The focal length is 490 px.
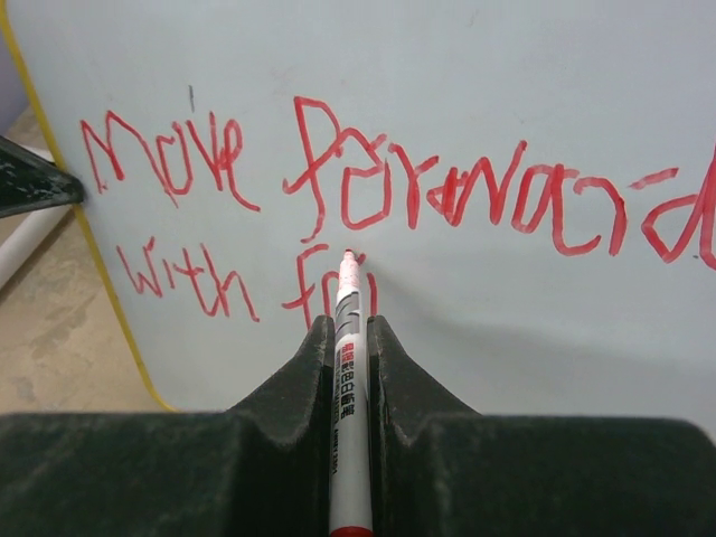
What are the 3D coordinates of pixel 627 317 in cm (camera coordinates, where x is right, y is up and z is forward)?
(10.2, -1.8, 18.2)

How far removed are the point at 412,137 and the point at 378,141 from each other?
0.54 inches

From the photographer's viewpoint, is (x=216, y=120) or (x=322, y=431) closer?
(x=322, y=431)

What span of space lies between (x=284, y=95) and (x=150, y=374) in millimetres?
236

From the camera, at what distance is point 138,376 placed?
1.308ft

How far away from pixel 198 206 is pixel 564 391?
0.191 metres

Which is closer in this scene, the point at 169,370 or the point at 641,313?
the point at 641,313

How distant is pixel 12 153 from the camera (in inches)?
9.62

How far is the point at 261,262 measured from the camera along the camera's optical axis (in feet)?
0.798

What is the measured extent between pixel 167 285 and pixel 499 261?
0.192 meters

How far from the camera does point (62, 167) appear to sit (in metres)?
0.268

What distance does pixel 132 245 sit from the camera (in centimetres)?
27.7

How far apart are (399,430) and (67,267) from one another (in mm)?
518

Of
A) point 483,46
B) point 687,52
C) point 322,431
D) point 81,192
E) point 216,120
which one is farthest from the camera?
point 81,192

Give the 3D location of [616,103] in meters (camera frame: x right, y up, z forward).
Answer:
(0.080, 0.051, 0.150)

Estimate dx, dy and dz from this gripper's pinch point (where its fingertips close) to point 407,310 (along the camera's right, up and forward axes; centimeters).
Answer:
(2.4, 0.9, 7.4)

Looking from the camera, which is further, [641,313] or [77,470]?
[641,313]

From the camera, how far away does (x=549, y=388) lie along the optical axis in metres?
0.211

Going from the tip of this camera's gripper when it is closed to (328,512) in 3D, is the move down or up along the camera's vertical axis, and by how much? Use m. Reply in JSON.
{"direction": "down", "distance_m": 0.017}

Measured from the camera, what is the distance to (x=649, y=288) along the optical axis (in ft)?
0.568

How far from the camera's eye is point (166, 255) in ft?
0.886

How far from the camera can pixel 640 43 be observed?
5.53 inches

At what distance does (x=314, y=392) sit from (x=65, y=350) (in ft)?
1.410

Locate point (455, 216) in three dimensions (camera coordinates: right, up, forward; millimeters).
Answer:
(38, 20, 190)

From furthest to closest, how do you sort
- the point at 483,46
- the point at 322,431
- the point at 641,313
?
the point at 641,313 → the point at 483,46 → the point at 322,431

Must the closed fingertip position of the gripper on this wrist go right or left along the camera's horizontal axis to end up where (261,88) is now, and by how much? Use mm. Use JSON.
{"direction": "left", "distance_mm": 37}

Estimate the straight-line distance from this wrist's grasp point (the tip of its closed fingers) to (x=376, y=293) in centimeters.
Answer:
7.9
